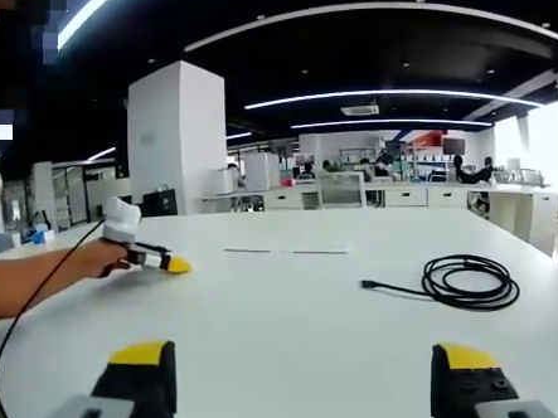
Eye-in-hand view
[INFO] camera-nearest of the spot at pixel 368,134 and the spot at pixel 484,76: The spot at pixel 484,76
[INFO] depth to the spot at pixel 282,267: 0.5m
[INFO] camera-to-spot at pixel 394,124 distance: 5.6m
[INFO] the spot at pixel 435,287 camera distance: 0.3m
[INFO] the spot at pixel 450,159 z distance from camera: 4.9m
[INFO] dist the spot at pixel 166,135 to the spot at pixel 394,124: 4.9m
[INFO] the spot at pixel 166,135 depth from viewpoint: 3.0m
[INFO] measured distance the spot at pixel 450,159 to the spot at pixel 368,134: 1.9m
